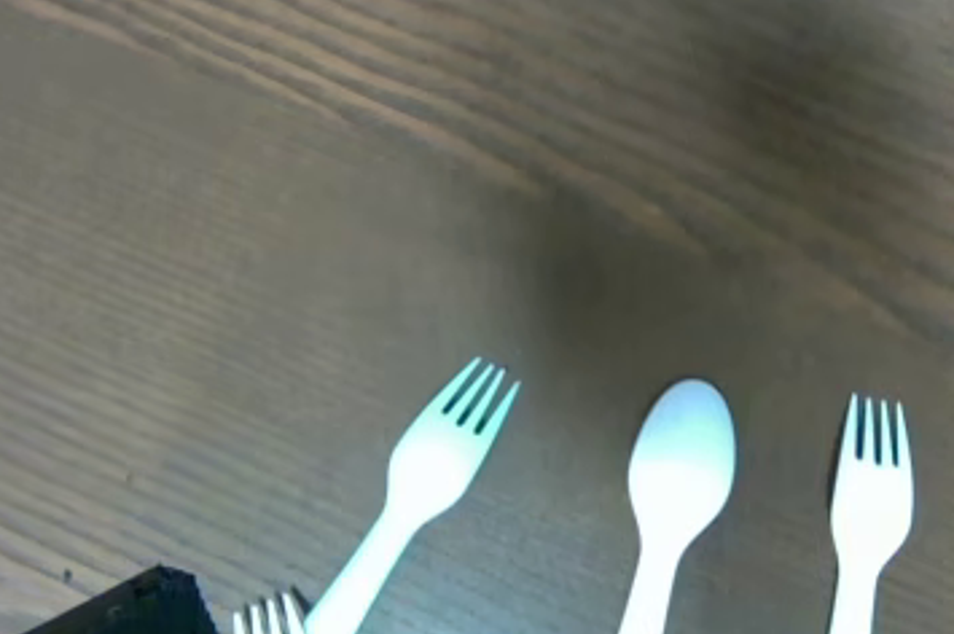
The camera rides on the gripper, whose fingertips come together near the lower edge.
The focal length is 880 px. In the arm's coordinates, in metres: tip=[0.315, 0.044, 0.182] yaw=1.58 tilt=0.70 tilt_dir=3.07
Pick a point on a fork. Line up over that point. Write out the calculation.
Fork: at (442, 447)
Where the gripper would land: (563, 554)
Error right in the picture ≈ -0.040 m
Error up in the picture ≈ 0.032 m
Picture right, in the arm's axes = (cos(yaw), sin(yaw)) = (cos(1.58), sin(1.58)) = (-0.009, 1.000)
Picture up, in the arm's axes = (-sin(yaw), cos(yaw)) = (-1.000, -0.009)
Move = error right × picture right + error up × picture up = -0.040 × (-0.009, 1.000) + 0.032 × (-1.000, -0.009) = (-0.032, -0.040) m
Goal = tip + move = (0.315, 0.044) + (-0.032, -0.040) = (0.283, 0.004) m
Length of the move = √((-0.032)² + (-0.040)²) = 0.051 m
Lined up to begin with (within 0.02 m)? 0.051 ≥ 0.02, so no
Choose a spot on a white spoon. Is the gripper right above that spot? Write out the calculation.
White spoon: at (686, 444)
Where the gripper would land: (563, 554)
Error right in the picture ≈ 0.038 m
Error up in the picture ≈ 0.035 m
Picture right, in the arm's axes = (cos(yaw), sin(yaw)) = (cos(1.58), sin(1.58)) = (-0.009, 1.000)
Picture up, in the arm's axes = (-sin(yaw), cos(yaw)) = (-1.000, -0.009)
Move = error right × picture right + error up × picture up = 0.038 × (-0.009, 1.000) + 0.035 × (-1.000, -0.009) = (-0.035, 0.038) m
Goal = tip + move = (0.315, 0.044) + (-0.035, 0.038) = (0.280, 0.082) m
Length of the move = √((-0.035)² + 0.038²) = 0.052 m
Lined up (within 0.02 m)? 0.052 ≥ 0.02, so no
